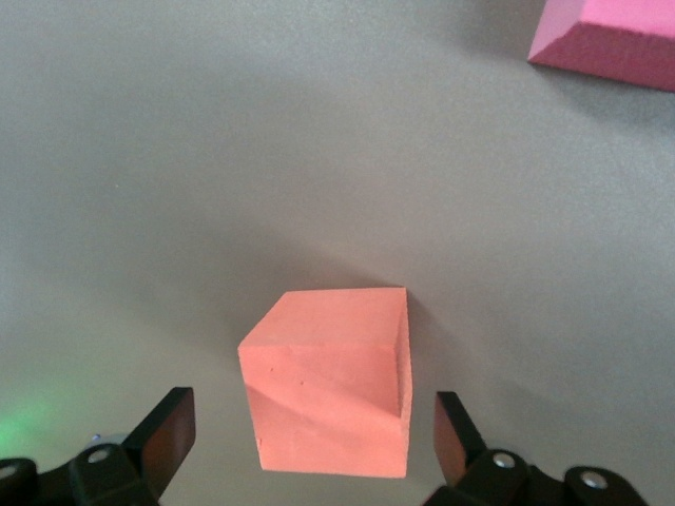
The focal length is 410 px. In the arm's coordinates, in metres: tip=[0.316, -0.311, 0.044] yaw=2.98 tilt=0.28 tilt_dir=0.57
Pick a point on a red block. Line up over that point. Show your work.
Red block: pixel (324, 361)
Where the gripper would land: (315, 411)
Error right in the image ≈ 0.006 m
Error up in the image ≈ 0.026 m
Image right, in the arm's axes = (cos(yaw), sin(yaw)) = (cos(2.98), sin(2.98)) = (-0.987, 0.161)
Image up, in the arm's axes = (-sin(yaw), cos(yaw)) = (-0.161, -0.987)
Move = error right × image right + error up × image up = 0.006 × (-0.987, 0.161) + 0.026 × (-0.161, -0.987) = (-0.010, -0.025) m
Target = tip + move = (0.316, -0.311) + (-0.010, -0.025) = (0.306, -0.336) m
Length of the move = √((-0.010)² + (-0.025)²) = 0.027 m
Already lined up (within 0.02 m)? 0.027 ≥ 0.02, so no
